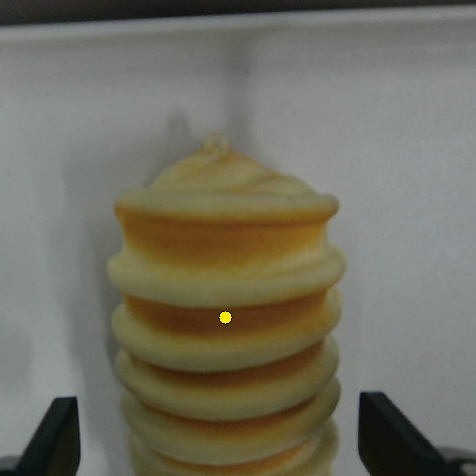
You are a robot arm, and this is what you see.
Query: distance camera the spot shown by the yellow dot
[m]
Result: approx. 0.108 m
